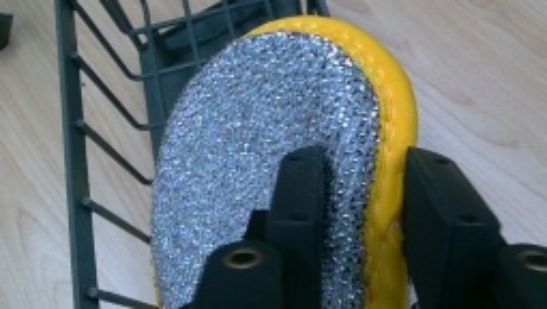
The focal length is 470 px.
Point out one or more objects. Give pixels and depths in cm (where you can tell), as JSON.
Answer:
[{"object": "basket", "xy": [116, 76]}, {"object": "round scrubbing sponge", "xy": [232, 149], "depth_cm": 13.4}]

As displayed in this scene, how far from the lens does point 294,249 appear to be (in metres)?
0.075

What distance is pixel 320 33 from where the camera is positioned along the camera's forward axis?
0.358ft

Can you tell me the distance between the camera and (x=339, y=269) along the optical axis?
94 millimetres

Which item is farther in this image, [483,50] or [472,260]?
[483,50]

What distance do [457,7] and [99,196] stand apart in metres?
0.231

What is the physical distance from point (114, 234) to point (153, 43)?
0.323 ft

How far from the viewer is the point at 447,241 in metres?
0.071

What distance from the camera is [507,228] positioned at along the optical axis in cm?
21.5

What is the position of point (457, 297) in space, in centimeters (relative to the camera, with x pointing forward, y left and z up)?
(7.3, -3.0, -2.3)

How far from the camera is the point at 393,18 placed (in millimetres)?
277

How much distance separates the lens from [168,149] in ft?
0.504

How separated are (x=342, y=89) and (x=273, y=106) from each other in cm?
2.0

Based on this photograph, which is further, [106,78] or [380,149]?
[106,78]

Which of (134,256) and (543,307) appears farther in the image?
(134,256)

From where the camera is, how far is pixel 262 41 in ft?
0.387

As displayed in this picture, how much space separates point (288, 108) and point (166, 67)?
16.4 cm

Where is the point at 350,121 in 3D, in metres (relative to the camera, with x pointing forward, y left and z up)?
(0.097, -0.016, 0.007)
